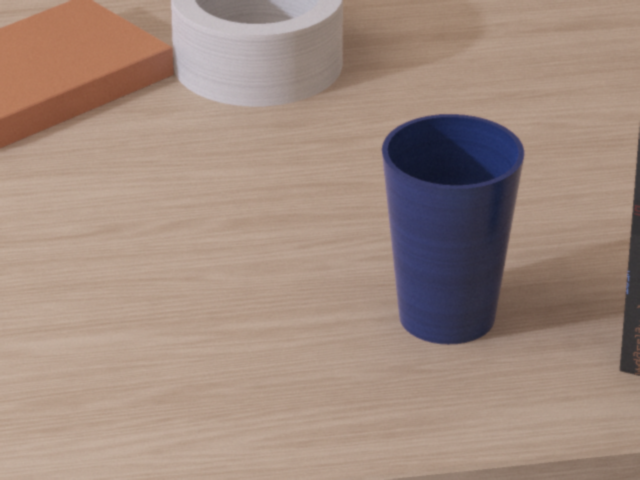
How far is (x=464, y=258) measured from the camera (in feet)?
4.328

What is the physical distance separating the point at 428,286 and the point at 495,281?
0.036 m

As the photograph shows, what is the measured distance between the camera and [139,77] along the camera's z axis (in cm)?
156.6

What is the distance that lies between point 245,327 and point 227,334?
1.1 cm

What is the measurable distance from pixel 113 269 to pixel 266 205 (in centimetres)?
10.3

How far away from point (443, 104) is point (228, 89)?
12.7cm

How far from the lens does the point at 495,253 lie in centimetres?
132.8

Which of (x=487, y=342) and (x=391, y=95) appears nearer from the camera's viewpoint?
(x=487, y=342)

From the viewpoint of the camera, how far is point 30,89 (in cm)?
153.0

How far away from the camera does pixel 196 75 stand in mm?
1560

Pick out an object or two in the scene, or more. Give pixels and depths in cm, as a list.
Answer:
- cup (450, 221): 130.3 cm

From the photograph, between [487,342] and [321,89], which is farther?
[321,89]

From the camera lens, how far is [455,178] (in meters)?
1.363

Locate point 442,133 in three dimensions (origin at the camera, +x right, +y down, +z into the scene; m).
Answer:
(0.063, -0.055, 1.351)

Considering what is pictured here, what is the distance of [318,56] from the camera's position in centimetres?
155.4

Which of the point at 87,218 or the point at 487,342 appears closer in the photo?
the point at 487,342

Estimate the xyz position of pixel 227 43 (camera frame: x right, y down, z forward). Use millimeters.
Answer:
(-54, -115, 1535)

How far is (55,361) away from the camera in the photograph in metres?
1.342
